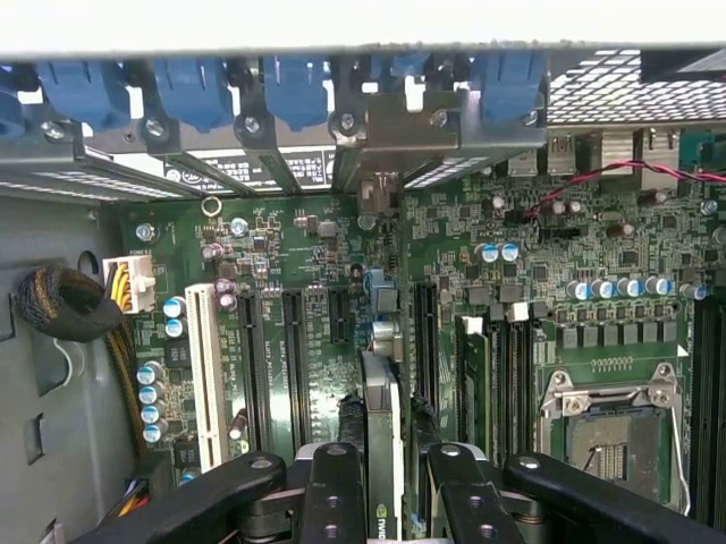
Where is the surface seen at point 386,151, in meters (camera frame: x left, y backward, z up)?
(-0.006, -0.102, 0.029)

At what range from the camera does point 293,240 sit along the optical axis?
0.206 meters

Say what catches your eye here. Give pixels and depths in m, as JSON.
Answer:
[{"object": "empty CPU socket", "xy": [613, 435], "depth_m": 0.225}, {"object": "motherboard", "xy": [454, 261], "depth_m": 0.212}, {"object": "gpu", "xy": [382, 421], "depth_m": 0.141}]

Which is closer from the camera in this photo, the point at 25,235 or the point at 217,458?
the point at 25,235

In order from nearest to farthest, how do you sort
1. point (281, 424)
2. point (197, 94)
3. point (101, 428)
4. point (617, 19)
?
point (617, 19)
point (197, 94)
point (101, 428)
point (281, 424)

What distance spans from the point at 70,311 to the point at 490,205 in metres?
0.174

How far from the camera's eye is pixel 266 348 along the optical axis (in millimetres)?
209

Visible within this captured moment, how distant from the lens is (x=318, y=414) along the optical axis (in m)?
0.214

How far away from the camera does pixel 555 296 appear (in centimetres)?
21.7

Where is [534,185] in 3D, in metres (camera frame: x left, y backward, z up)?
(-0.081, -0.208, 0.043)

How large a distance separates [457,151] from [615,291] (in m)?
0.157

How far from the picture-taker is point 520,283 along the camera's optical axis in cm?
21.5

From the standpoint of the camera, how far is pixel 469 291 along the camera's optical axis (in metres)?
0.211

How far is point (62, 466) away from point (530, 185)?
0.732 feet

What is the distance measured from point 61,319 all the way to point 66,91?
0.087 m

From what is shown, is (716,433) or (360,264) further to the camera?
(716,433)

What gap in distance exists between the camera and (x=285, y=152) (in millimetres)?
106

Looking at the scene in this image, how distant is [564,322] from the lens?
219 mm
